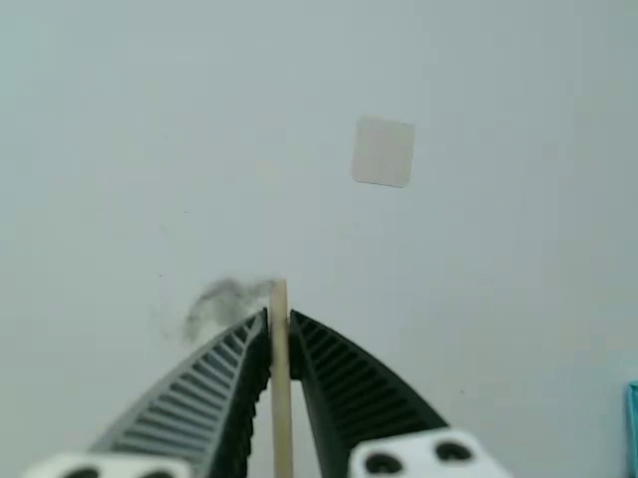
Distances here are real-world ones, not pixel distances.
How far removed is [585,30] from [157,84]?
387 millimetres

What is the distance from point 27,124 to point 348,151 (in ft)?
0.767

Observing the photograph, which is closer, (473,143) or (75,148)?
(75,148)

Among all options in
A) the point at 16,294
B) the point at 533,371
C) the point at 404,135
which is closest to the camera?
the point at 16,294

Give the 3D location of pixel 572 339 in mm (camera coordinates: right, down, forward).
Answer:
(265, 102, 468)

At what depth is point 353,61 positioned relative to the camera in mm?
366

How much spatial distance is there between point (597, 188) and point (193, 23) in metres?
0.404

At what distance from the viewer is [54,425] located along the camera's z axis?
1.091 feet

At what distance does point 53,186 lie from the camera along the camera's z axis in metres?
0.317

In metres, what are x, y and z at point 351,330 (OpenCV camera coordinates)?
(0.030, 0.079, 0.394)

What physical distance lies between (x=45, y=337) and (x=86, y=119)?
15.9 cm

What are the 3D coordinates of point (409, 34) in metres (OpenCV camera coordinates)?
(0.076, -0.172, 0.375)

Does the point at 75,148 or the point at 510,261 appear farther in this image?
the point at 510,261

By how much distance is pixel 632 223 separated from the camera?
0.469 m

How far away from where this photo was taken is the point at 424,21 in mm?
376

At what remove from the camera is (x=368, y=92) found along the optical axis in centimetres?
37.3

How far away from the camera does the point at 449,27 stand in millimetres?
382

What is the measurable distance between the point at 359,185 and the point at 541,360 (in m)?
0.269

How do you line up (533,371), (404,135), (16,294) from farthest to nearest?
(533,371) → (404,135) → (16,294)

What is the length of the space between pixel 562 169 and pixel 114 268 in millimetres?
410

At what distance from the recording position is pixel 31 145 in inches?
12.20

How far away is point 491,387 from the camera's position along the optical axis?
0.448 meters
